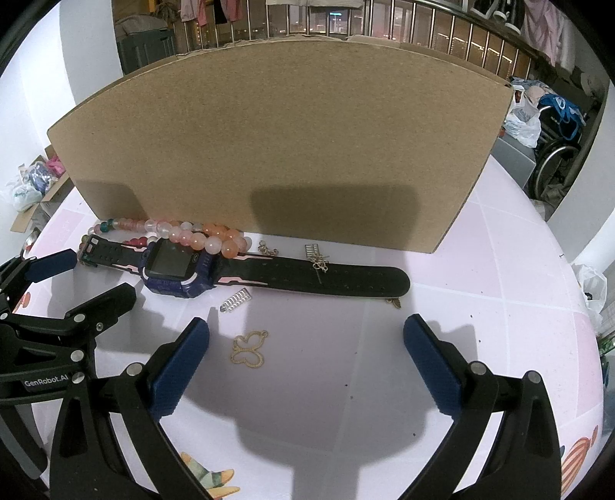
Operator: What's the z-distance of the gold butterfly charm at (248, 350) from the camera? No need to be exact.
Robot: 10 cm.
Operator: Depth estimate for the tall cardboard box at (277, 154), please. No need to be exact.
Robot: 9 cm.
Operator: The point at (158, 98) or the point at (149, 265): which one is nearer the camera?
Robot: The point at (158, 98).
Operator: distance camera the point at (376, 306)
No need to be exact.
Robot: 12 cm.
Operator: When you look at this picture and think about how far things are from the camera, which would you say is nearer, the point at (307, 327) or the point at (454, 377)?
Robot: The point at (454, 377).
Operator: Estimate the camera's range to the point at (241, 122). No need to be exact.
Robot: 8 cm.
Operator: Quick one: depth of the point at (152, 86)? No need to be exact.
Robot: 6 cm.
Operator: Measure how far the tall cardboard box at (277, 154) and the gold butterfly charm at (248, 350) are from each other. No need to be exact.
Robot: 9 cm.
